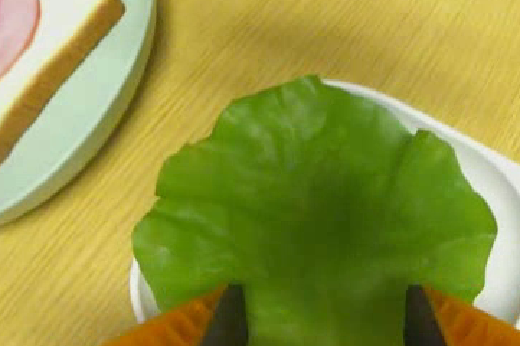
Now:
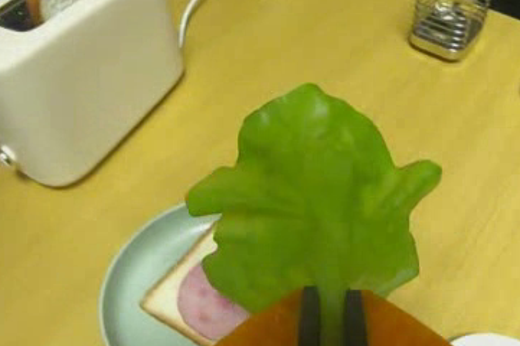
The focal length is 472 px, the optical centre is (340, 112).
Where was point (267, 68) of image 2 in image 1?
out of view
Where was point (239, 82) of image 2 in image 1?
out of view
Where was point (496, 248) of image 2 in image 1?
out of view
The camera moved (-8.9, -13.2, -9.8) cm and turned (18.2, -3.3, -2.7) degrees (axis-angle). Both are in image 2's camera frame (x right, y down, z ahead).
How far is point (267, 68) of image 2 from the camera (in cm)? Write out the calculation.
Same point in image 1: out of view, so can't triangulate
Depth by eye ~ 53.4 cm
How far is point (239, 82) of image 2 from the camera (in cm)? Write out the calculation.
Same point in image 1: out of view, so can't triangulate
Depth by eye ~ 51.3 cm
